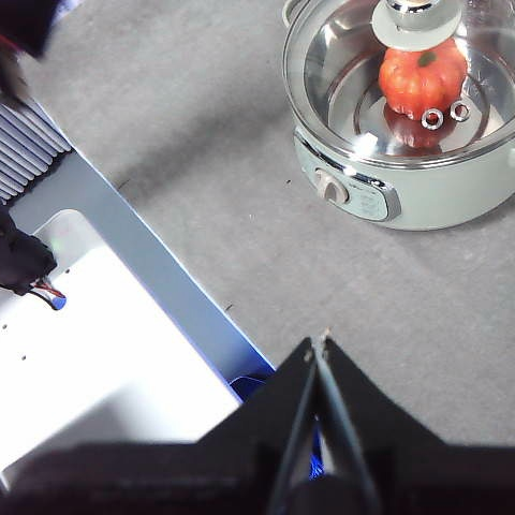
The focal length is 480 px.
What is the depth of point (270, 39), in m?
0.646
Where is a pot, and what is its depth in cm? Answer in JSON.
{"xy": [367, 161], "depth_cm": 39.0}
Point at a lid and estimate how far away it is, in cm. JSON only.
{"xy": [445, 102], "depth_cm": 46.9}
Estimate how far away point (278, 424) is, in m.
0.084
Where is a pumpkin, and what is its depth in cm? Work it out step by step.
Location: (417, 81)
Edges: (381, 88), (466, 73)
Span in pixels = sqrt((466 - 381)^2 + (88 - 73)^2) = 86 px
Real span ≈ 8.0 cm
Depth = focal length * real span / span in pixels = 480 * 8.0 / 86 = 44.7 cm
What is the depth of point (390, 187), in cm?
40.4
